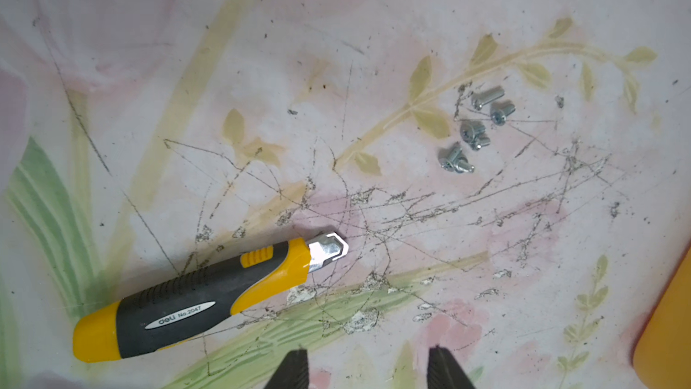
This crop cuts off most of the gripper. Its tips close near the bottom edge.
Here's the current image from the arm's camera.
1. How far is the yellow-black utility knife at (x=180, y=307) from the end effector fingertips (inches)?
5.3 inches
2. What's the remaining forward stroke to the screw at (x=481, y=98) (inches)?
5.8 inches
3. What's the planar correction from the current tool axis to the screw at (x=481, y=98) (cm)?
7.5 centimetres right and 4.9 centimetres up
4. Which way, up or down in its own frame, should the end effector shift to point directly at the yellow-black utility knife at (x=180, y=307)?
down
